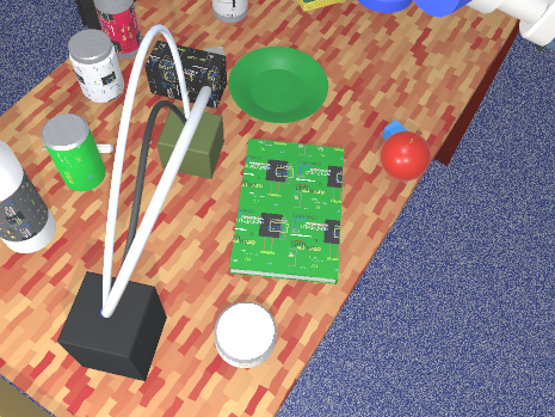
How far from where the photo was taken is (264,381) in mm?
798

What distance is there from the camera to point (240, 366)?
31.20 inches

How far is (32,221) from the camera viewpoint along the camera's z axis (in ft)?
2.689

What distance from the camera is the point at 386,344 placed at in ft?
4.812

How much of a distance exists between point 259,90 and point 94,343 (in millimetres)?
536

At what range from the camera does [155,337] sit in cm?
79.3

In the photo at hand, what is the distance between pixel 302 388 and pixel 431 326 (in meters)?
0.369

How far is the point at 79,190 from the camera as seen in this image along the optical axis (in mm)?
920

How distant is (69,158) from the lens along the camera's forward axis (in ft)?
2.760

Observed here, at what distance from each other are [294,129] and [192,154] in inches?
7.87

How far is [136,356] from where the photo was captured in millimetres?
716

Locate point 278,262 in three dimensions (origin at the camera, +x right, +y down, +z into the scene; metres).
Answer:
(0.002, 0.079, 0.861)

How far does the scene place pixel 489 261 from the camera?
1.588 metres

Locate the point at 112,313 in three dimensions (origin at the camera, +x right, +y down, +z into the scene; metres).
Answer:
(-0.197, 0.126, 0.708)

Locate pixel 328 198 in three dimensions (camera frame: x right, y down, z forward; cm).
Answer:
(8.1, -1.5, 91.6)
